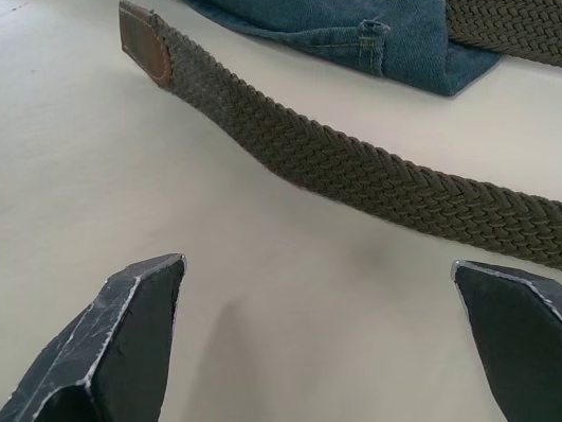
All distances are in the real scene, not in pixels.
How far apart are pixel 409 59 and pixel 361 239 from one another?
0.098 metres

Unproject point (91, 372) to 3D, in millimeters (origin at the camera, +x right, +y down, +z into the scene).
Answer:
(-27, 23, 58)

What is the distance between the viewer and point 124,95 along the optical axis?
187mm

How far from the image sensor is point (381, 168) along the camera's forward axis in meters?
0.138

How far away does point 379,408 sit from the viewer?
3.83 inches

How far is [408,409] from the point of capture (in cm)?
9.6

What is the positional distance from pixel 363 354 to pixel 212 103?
11.4cm

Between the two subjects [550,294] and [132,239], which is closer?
[550,294]

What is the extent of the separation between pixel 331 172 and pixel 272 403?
0.079m

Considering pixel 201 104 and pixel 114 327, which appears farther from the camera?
pixel 201 104

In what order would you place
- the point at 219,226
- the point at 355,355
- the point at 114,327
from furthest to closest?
the point at 219,226, the point at 355,355, the point at 114,327

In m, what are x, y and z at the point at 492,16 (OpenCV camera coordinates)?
(0.102, -0.094, 0.197)

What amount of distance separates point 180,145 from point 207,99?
23 mm

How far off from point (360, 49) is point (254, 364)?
0.494 feet

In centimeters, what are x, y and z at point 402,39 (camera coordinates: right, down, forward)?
(5.7, -7.9, 19.1)

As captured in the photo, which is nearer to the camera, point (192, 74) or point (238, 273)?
point (238, 273)

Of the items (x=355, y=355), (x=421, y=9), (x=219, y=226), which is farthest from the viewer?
(x=421, y=9)

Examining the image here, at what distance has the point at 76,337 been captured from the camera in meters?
0.064

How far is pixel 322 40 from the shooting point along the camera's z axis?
0.200m

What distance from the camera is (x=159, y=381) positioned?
79 mm

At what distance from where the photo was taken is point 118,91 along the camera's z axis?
18.6 cm

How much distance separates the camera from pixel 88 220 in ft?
0.460

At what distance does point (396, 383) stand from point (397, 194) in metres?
0.061
